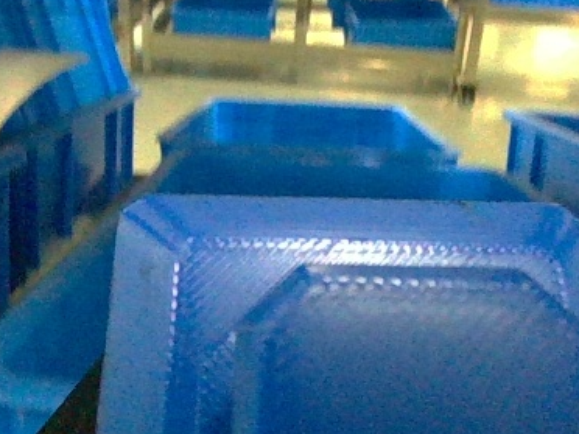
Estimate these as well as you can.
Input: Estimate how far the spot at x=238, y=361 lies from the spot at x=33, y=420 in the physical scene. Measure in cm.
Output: approx. 18.2 centimeters
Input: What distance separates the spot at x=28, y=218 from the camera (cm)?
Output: approx. 63.3 centimeters
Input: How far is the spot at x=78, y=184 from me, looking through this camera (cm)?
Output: approx. 80.3 centimeters
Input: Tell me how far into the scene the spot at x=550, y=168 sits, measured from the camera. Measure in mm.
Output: approx. 887 millimeters
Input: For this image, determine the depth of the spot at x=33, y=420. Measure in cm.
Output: approx. 21.7 centimeters
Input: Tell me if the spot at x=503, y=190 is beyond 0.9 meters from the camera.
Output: no
